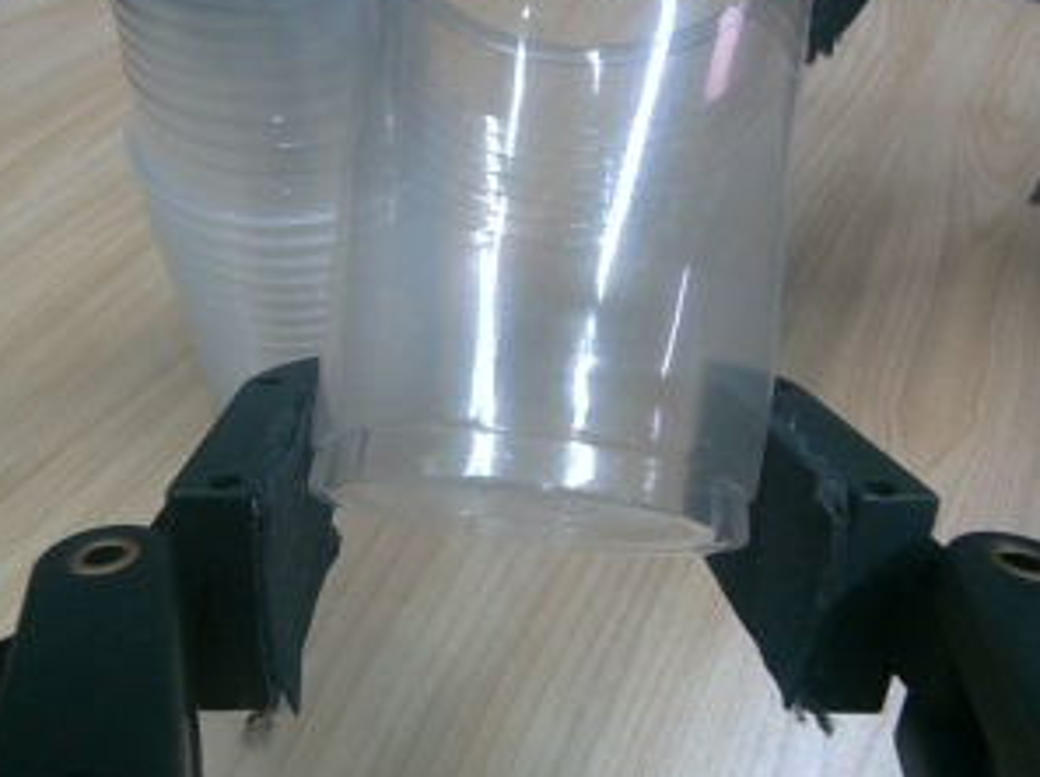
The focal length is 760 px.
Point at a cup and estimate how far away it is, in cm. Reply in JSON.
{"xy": [555, 316], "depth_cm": 7.8}
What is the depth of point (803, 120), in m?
0.344
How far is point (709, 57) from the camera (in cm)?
7.9
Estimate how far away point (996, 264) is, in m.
0.286
